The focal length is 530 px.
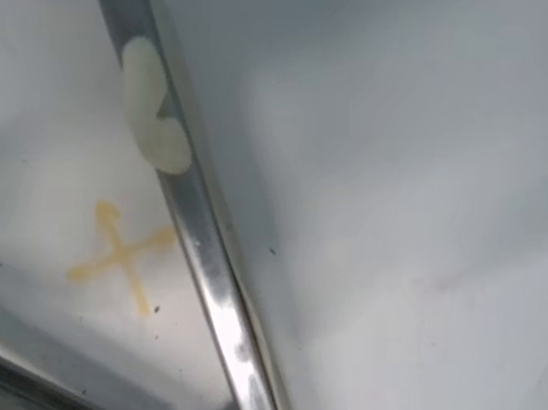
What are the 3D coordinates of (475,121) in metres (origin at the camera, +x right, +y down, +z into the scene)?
(0.043, -0.016, 0.131)

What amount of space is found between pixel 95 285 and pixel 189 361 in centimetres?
2.9

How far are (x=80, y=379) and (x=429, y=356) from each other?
0.289 feet

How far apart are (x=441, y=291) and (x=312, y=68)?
6.0 cm

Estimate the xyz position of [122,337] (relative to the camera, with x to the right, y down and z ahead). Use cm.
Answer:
(-3.6, 3.0, 12.1)

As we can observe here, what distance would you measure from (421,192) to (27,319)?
0.095 m

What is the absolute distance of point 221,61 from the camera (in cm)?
11.5

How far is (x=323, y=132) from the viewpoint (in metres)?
0.123

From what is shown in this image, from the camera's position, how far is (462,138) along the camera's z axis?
0.131m

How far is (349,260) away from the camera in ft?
0.429

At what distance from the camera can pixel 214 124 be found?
0.117 m

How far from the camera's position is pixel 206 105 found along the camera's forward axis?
116 millimetres

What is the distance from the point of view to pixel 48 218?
0.367 ft

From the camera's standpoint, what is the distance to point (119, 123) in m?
0.112

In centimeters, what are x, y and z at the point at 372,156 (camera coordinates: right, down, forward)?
(2.1, -0.9, 12.7)

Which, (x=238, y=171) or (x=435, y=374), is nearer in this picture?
(x=238, y=171)

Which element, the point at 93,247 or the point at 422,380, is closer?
the point at 93,247

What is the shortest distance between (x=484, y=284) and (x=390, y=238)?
28 millimetres

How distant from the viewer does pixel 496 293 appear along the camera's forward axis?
0.464ft

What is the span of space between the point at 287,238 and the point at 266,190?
0.012 m
